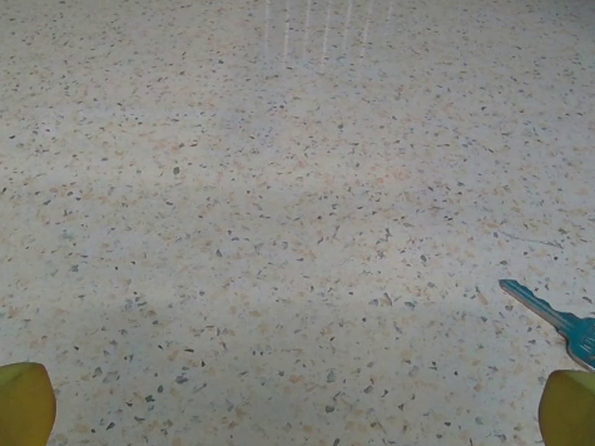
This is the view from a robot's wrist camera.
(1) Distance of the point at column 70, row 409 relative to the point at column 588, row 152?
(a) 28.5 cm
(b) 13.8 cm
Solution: a
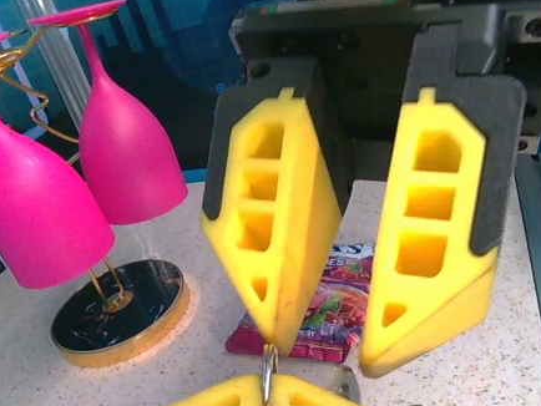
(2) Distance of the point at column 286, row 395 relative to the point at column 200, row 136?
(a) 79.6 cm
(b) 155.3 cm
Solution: a
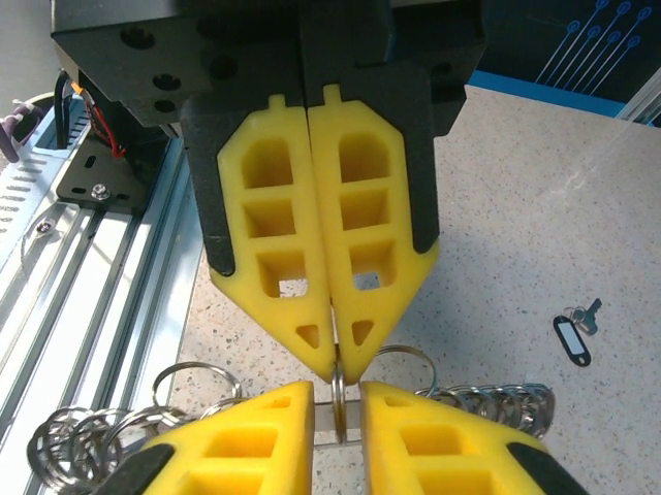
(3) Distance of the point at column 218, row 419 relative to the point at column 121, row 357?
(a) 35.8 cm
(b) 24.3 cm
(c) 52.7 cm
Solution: b
